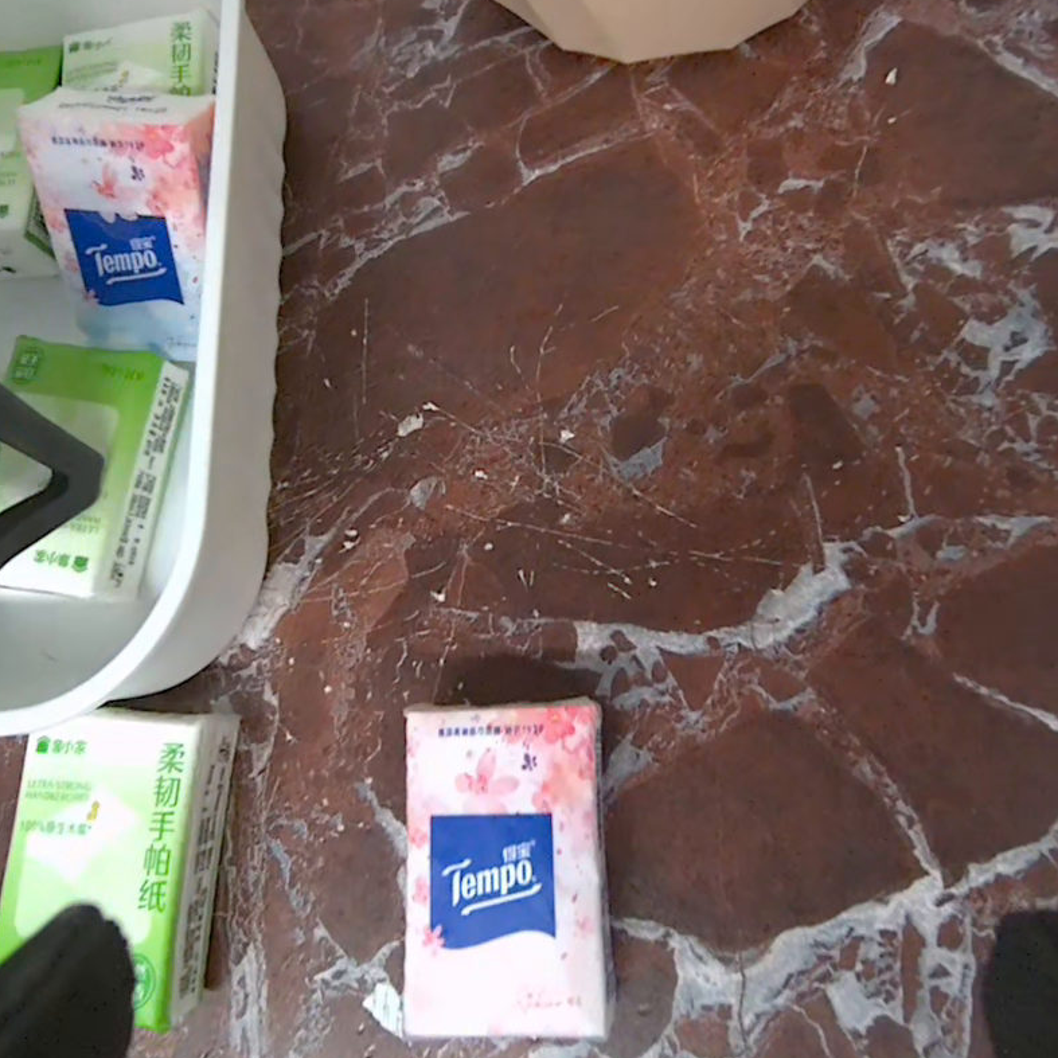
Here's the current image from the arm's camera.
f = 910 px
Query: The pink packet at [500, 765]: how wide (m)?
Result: About 0.051 m
